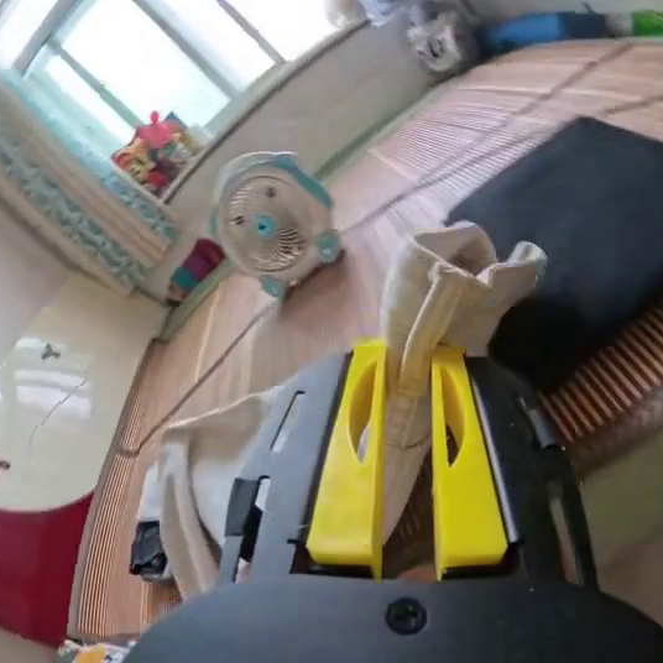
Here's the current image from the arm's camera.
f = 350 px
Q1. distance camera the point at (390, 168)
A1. 1.100 m

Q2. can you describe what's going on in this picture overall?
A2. a gripper with yellow fingers is holding a piece of beige cloth, seen from a tilted angle. behind it there's a white and teal fan, and a dark, flat squarish item lies off to the right. a bright window with patterned curtains is at the upper left.

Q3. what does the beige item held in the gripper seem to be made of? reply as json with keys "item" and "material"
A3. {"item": "beige item in the gripper", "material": "fabric"}

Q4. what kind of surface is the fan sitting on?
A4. a light brown striped mat

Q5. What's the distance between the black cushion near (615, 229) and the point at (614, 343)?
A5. 0.144 m

